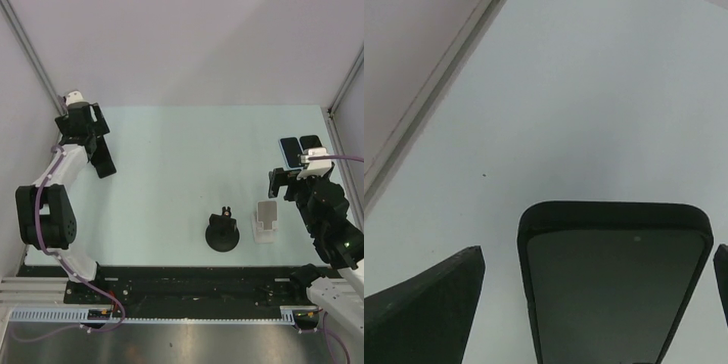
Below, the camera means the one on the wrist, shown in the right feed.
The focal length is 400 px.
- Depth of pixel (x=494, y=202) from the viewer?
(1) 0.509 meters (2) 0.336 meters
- (2) 0.336 meters
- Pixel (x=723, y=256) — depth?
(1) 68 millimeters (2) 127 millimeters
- (2) 127 millimeters
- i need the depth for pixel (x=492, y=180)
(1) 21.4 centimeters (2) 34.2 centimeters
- (2) 34.2 centimeters
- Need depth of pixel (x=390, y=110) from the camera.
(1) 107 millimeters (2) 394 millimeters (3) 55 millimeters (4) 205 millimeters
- (2) 394 millimeters
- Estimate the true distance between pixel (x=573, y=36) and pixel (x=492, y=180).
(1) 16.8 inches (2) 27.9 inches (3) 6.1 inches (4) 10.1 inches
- (3) 6.1 inches
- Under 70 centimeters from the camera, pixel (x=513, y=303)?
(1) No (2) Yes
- (2) Yes
